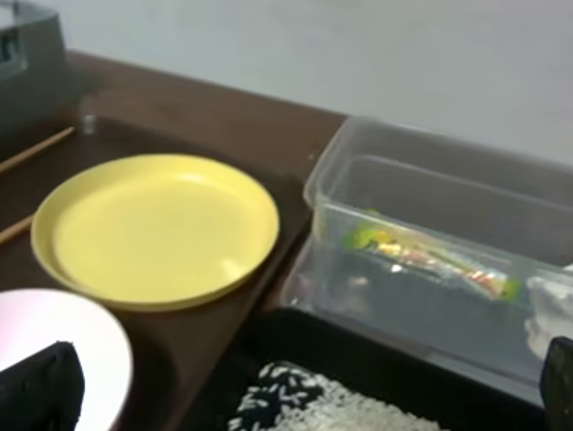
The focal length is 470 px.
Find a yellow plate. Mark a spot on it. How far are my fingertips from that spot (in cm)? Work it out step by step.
Where the fingertips would meet: at (301, 383), depth ≈ 9.5 cm
Yellow plate: at (154, 229), depth ≈ 38.2 cm
Forward = object depth − fingertip depth = 38.2 − 9.5 = 28.7 cm
Right of the fingertips ≈ -12.1 cm
Down from the fingertips ≈ -2.0 cm
Total distance = √(forward² + right² + down²) = √(28.7² + (-12.1)² + (-2.0)²) = 31.2 cm
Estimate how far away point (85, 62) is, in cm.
67.2
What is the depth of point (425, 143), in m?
0.36
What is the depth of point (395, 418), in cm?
27.4
